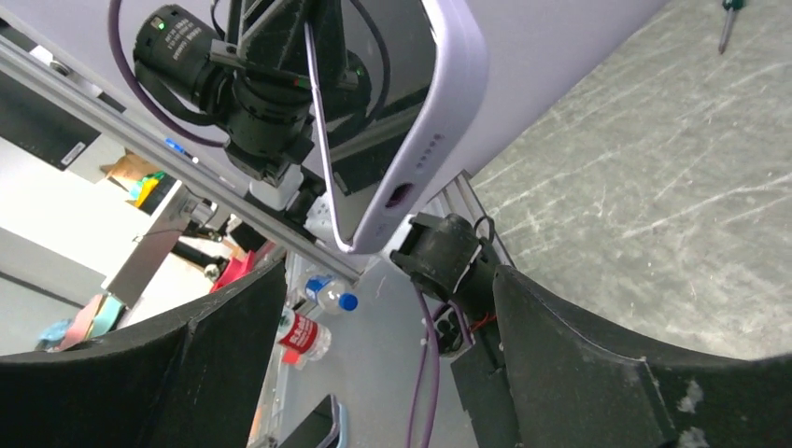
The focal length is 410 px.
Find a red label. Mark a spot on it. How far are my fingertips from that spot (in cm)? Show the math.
Where the fingertips would meet: pixel (387, 273), depth ≈ 14.9 cm
Red label: pixel (301, 336), depth ≈ 70.3 cm
Ahead = object depth − fingertip depth = 70.3 − 14.9 = 55.4 cm
Right of the fingertips ≈ -17.2 cm
Down from the fingertips ≈ 18.0 cm
Straight-line distance = √(ahead² + right² + down²) = √(55.4² + (-17.2)² + 18.0²) = 60.7 cm
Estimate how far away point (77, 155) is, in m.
0.728
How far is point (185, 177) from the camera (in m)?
0.649
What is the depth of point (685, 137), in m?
0.443
